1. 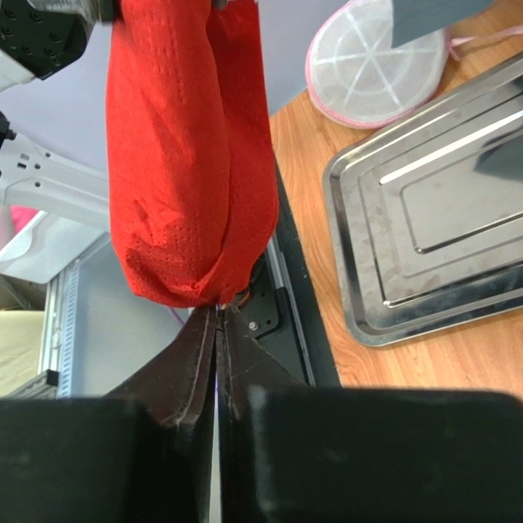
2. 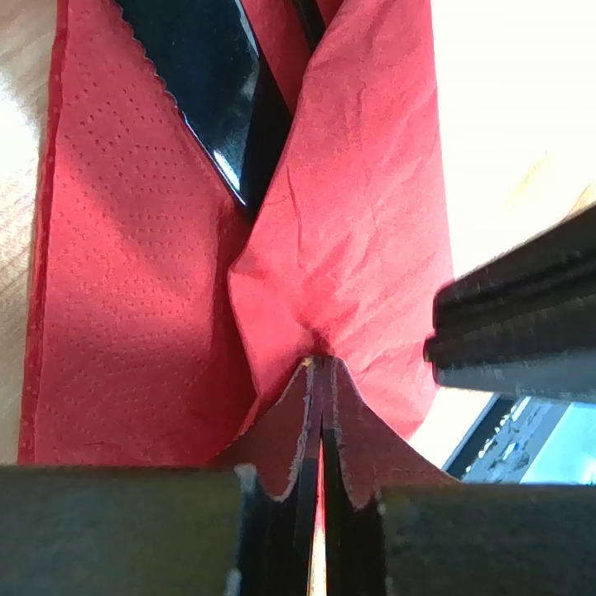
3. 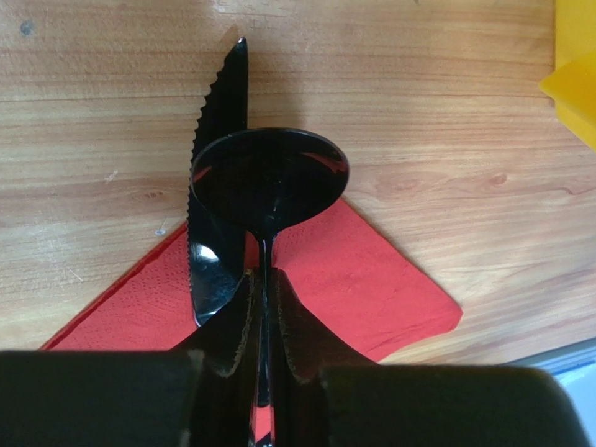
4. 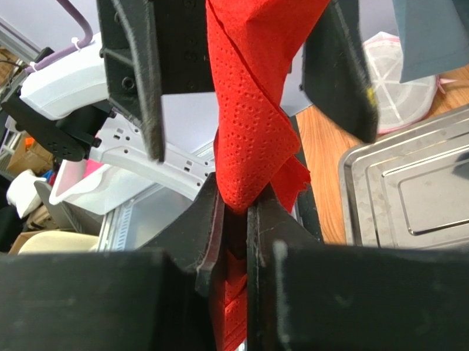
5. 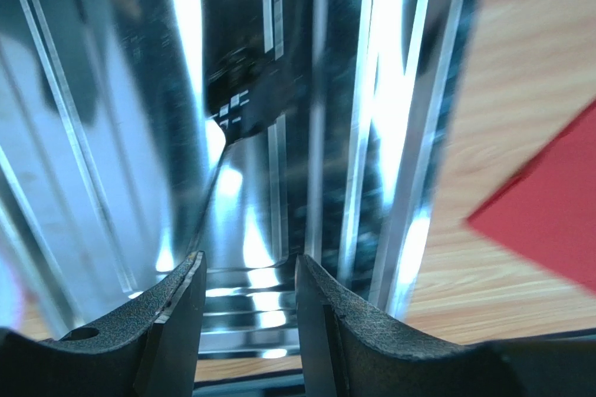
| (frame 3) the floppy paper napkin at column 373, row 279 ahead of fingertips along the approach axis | 18 mm |
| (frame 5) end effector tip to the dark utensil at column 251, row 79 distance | 96 mm |
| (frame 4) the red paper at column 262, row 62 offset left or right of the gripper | 8 mm right |
